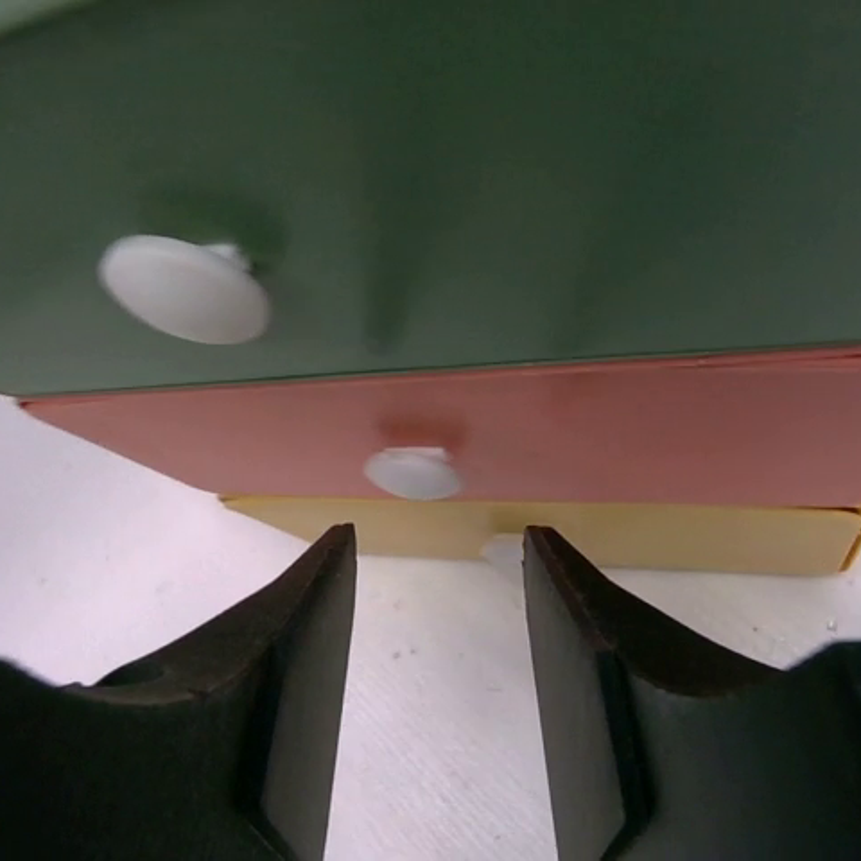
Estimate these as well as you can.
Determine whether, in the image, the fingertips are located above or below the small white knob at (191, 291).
below

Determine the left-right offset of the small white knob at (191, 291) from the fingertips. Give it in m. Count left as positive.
0.033

